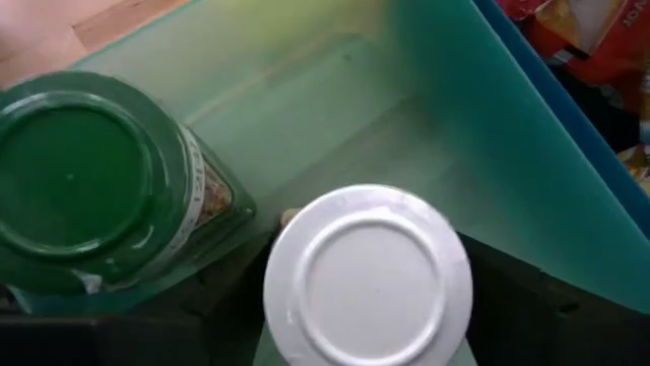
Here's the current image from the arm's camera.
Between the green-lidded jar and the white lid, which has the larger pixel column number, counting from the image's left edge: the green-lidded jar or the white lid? The white lid.
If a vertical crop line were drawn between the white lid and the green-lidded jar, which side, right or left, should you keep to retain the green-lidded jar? Left.
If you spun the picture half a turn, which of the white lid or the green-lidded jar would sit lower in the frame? The green-lidded jar.
